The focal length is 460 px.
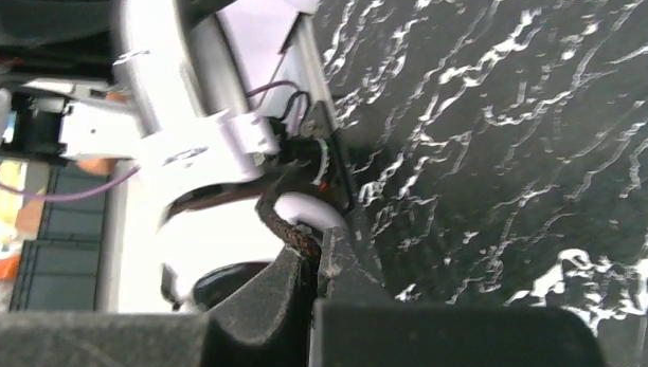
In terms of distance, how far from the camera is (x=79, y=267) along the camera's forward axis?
7.633 feet

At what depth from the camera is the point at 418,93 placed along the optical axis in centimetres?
48.3

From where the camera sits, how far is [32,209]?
2.375m

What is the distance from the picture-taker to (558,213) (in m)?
0.321

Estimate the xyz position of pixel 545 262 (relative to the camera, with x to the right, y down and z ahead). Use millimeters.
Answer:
(161, 57, 324)

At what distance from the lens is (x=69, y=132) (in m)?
0.559

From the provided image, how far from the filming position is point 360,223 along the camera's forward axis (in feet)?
1.813

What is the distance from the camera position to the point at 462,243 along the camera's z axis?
1.316 ft

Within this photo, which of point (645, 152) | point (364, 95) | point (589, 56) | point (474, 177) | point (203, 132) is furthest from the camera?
point (364, 95)

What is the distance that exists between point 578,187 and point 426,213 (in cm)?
16.1

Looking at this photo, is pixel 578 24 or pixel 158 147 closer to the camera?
pixel 158 147

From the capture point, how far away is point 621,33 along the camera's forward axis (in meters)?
0.295

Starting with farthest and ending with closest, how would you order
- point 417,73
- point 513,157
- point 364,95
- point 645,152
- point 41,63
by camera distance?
point 364,95 > point 417,73 > point 513,157 > point 645,152 > point 41,63

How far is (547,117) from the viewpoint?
33.8 centimetres

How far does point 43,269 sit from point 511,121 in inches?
95.87

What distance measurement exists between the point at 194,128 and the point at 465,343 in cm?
18.0

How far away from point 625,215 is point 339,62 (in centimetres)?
45.6

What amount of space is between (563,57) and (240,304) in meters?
0.334

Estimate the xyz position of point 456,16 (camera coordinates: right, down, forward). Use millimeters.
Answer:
(132, -165, 445)

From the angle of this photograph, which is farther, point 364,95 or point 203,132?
point 364,95

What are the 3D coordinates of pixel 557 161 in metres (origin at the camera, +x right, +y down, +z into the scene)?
(0.170, -0.016, 0.326)

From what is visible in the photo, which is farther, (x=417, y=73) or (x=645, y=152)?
(x=417, y=73)
